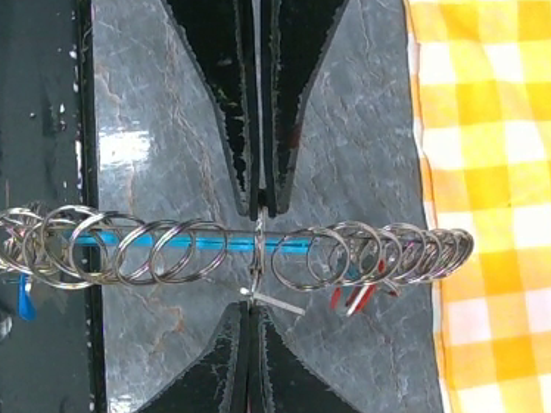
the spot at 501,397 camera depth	32.7cm
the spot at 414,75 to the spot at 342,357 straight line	17.2cm
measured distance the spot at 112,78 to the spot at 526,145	24.6cm
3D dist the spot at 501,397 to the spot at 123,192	24.3cm
